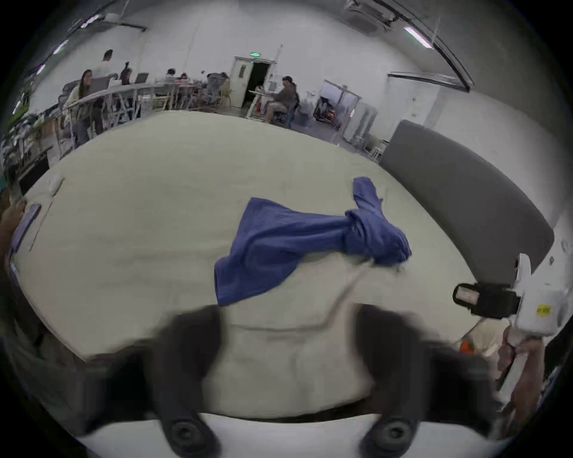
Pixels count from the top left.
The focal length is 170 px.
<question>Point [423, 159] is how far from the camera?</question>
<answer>I'd estimate 86.4 cm.</answer>
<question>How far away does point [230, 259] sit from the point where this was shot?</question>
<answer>It's 22.3 cm away.</answer>
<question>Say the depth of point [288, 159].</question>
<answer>It's 61.9 cm away.</answer>
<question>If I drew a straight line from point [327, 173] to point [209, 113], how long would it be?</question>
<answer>About 108.5 cm apart.</answer>
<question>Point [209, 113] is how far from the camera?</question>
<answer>It's roughly 103.0 cm from the lens.</answer>
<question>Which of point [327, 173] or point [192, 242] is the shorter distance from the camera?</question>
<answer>Point [192, 242] is nearer the lens.</answer>
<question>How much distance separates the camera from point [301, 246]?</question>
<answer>27.0 cm from the camera.</answer>
